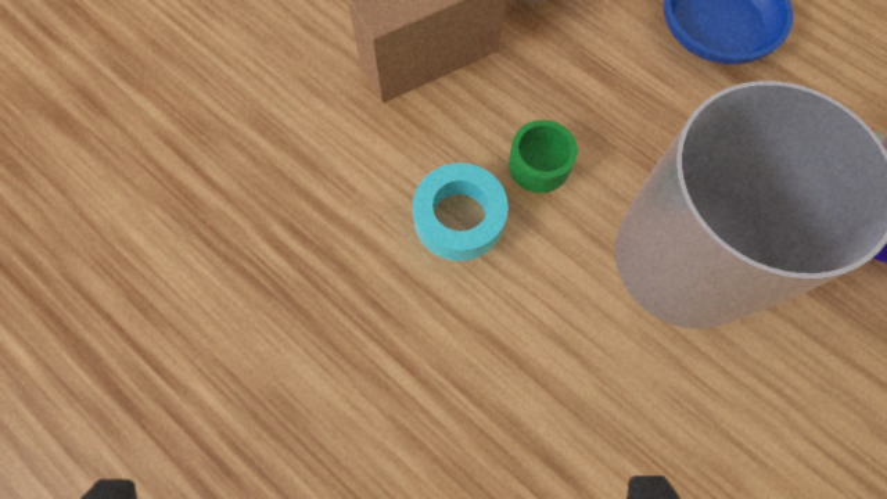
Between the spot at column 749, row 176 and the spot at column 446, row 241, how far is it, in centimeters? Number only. 17.2
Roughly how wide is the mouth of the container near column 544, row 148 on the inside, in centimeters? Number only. 3.1
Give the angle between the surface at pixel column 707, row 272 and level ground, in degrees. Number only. 90
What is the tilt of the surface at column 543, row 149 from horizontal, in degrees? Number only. 1
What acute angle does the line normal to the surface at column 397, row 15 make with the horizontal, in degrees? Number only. 90
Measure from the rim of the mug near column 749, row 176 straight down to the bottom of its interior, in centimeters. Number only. 10.0
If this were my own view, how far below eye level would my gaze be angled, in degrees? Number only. 70
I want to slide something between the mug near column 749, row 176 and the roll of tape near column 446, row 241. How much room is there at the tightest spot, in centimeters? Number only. 6.5
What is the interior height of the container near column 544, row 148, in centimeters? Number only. 1.7
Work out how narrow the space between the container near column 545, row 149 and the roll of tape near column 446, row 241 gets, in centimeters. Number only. 1.5
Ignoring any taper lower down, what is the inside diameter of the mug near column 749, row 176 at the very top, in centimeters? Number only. 8.9
